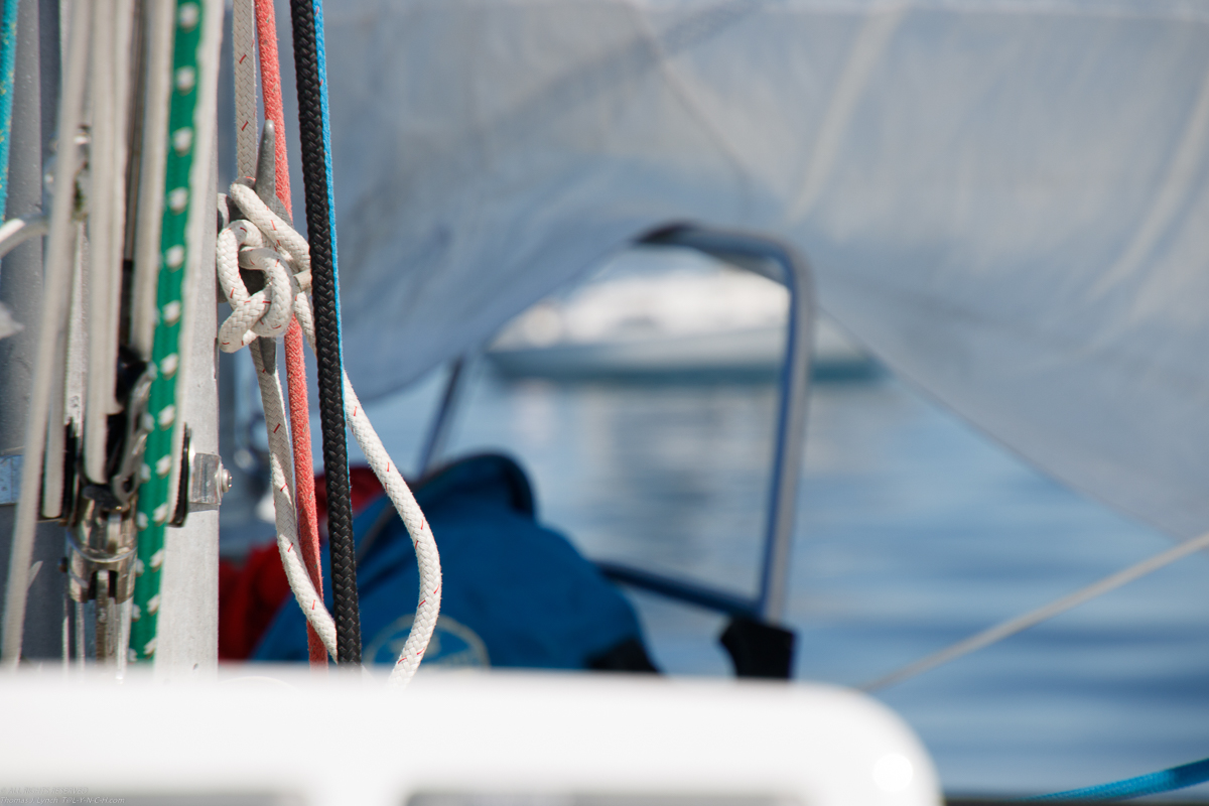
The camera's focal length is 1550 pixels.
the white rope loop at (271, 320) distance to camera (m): 1.07
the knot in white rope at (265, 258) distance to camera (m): 1.07
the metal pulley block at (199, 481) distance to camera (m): 1.04
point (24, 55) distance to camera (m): 1.06
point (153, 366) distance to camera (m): 0.98
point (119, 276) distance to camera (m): 0.96
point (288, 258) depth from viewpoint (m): 1.09
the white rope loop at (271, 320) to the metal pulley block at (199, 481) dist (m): 0.12
